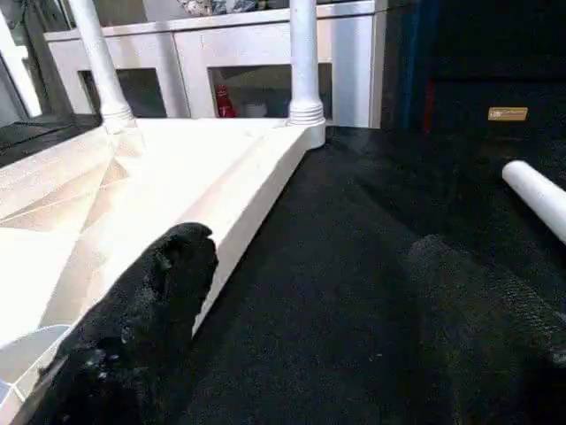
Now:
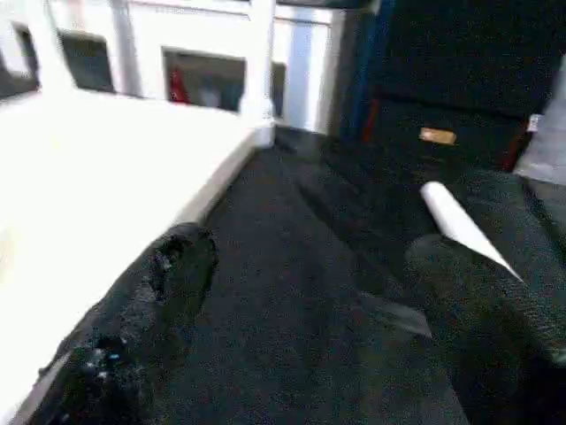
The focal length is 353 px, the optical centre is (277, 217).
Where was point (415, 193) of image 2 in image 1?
[494, 176]
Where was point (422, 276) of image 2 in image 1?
on the gripper
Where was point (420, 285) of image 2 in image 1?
on the gripper
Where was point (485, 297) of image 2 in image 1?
on the gripper
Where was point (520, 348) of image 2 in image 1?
on the gripper
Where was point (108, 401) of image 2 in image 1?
on the gripper
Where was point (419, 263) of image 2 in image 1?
on the gripper
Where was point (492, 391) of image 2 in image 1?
on the gripper
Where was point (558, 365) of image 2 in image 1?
on the gripper
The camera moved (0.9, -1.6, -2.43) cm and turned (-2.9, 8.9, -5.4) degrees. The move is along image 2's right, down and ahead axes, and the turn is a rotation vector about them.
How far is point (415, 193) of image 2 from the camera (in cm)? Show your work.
Match in image 1: (494, 176)
Lens distortion: small
With the camera's turn undone = (494, 176) rotated by (2.9, -8.9, 5.4) degrees = (429, 178)
Disparity in y = 178 - 193 = -15 px
Pixels from centre = 178 - 217 = -39 px
Depth = (focal length * move down - pixels from centre * move ahead) / disparity = (353 * (-1.6) - (-39) * (-2.43)) / (-15) = (-564.8 - 94.77) / (-15) = -659.57 / (-15) = 44.0 cm
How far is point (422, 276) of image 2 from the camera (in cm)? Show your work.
Match in image 1: it moves with the camera, so can't triangulate
Depth: about 8.9 cm
